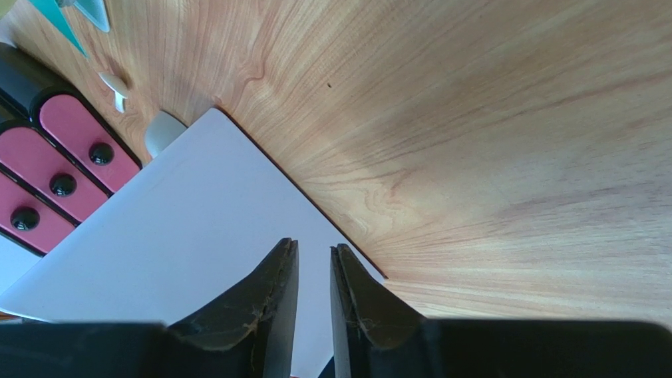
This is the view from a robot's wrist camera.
### Determine the additional camera distance of the spot at pixel (393, 287) over the small plastic tray at (193, 242). I need it in centimeters.
Looks like 5.4 cm.

### I need to know if the spot at pixel (52, 253) is closer than 7.8 cm to the camera.
No

### Depth comparison between the spot at pixel (649, 241) and the black box at (58, 184): which is farther?
the black box at (58, 184)

### Which sits closer to the camera, the spot at pixel (563, 80) or the spot at pixel (2, 193), in this frame?
Going with the spot at pixel (563, 80).

### Guess how far the spot at pixel (472, 42) is from the lens. I need it in centimeters.
9.3 cm from the camera.

### how far away is the spot at pixel (292, 147) from the camera in this shot
I need it in centimeters.
Roughly 20.1 cm.

### Roughly how far is the small plastic tray at (193, 242) from the black box at (58, 184) in the actual scene? I need it in centimeters.
Around 41.4 cm.

